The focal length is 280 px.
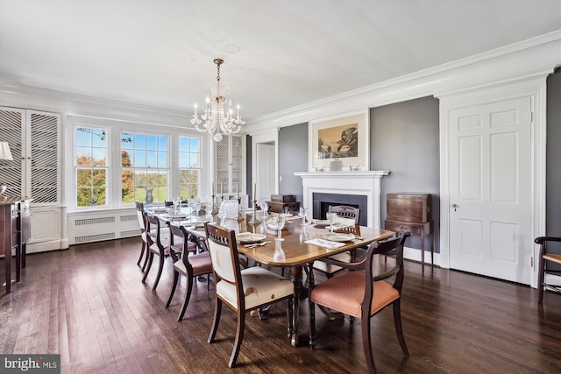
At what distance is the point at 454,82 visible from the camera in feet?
11.6

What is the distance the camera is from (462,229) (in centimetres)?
358

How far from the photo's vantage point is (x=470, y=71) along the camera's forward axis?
340cm

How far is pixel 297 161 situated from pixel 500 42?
12.0ft

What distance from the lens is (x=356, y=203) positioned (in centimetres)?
471

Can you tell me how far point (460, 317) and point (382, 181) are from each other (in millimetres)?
2357

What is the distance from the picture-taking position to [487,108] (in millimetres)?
3344

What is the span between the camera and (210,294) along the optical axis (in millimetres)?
2934

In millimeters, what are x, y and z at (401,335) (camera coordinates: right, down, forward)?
(825, 1014, 1889)

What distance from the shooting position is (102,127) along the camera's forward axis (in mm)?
5367

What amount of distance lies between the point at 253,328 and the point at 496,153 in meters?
3.37

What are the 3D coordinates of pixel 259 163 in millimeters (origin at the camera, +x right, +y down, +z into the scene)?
(-546, -601, 7008)

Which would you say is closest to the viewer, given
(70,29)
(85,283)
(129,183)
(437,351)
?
(437,351)

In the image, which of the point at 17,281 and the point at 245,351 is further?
the point at 17,281

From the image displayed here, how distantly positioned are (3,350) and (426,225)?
4.27 meters

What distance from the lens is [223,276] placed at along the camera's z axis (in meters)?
1.97

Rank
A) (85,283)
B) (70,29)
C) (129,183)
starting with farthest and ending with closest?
(129,183) > (85,283) > (70,29)

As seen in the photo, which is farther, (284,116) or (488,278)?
(284,116)

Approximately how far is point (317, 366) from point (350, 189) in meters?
3.30

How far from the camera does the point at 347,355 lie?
1.90 metres

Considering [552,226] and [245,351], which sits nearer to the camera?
[245,351]

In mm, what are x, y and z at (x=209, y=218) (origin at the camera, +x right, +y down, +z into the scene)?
(-818, 366, 3195)

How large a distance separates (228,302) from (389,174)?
3314 mm
